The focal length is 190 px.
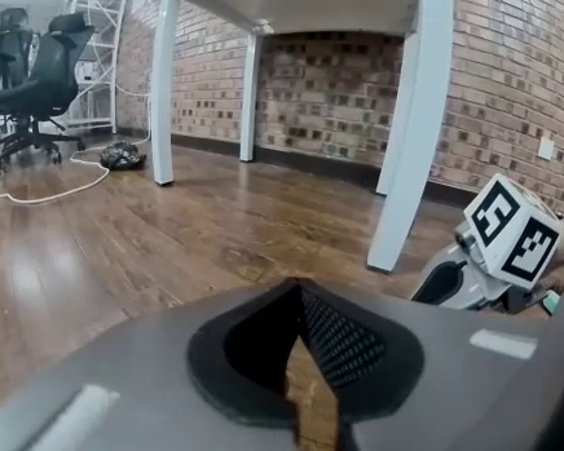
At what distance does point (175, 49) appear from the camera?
973 millimetres

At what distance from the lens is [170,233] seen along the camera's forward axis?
42.4 cm

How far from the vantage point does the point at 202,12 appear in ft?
2.500

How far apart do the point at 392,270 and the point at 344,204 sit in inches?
12.55

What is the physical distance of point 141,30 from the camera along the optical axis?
1.018 meters

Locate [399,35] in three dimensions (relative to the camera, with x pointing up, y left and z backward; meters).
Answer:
(0.761, -0.484, -0.478)

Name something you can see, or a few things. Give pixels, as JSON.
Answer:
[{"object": "wall", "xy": [505, 47]}]

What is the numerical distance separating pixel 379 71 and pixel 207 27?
1110mm

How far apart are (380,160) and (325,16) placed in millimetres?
677

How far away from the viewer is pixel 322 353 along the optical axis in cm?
9.4

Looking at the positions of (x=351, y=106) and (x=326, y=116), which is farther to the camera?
(x=326, y=116)

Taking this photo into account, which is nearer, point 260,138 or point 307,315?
point 307,315

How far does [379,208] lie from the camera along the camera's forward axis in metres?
0.637

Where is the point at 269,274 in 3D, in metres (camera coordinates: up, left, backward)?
(-0.089, 0.022, -0.357)

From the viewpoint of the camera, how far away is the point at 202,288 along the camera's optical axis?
313mm

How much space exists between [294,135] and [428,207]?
709 millimetres

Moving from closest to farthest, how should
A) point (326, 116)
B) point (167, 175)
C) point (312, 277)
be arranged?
point (312, 277)
point (167, 175)
point (326, 116)

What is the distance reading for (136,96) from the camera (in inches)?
53.54
